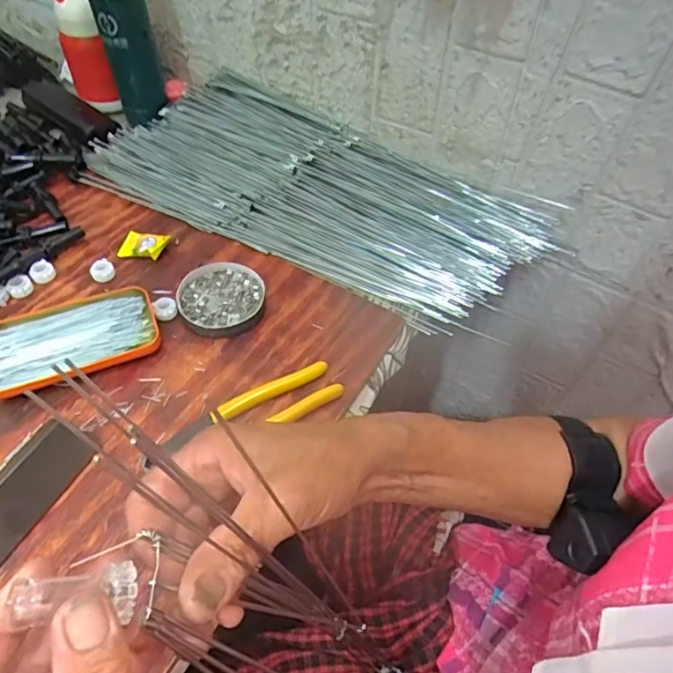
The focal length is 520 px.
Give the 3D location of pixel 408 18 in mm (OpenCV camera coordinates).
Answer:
(71, -313, 511)

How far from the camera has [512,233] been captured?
580mm

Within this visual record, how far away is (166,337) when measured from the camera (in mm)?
478

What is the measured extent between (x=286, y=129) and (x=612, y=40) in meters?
0.348

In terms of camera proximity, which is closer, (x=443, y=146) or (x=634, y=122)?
(x=634, y=122)

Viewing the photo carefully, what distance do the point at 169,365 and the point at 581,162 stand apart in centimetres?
44.3

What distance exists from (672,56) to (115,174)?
56.6 centimetres

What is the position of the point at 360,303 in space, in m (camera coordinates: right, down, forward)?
(0.024, -0.033, 0.510)

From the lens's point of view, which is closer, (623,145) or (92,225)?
(623,145)

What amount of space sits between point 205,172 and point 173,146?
6.1cm

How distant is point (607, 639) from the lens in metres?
0.222

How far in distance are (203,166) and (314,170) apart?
0.131 metres

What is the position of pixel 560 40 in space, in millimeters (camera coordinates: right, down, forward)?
(204, -269, 471)

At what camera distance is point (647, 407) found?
69.1 cm

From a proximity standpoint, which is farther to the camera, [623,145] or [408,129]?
[408,129]

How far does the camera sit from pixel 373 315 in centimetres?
50.7

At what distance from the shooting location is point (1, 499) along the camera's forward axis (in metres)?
0.374

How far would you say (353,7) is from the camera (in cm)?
53.3

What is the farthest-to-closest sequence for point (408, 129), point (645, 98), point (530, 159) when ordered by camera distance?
point (408, 129)
point (530, 159)
point (645, 98)

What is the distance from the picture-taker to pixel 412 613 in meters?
0.466

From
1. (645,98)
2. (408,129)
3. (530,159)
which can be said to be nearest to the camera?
(645,98)

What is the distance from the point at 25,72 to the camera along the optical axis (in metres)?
0.730

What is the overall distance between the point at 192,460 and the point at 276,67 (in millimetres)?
542
